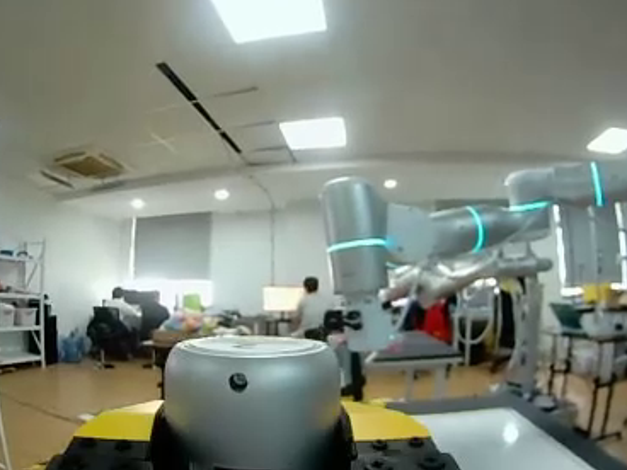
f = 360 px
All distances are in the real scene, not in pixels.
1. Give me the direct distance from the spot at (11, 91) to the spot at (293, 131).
Roughly 2.63m
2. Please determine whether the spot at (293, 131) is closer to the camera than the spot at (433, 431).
No
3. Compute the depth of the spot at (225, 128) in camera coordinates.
Roughly 3.33m
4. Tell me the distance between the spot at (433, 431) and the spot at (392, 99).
Roughly 2.84m
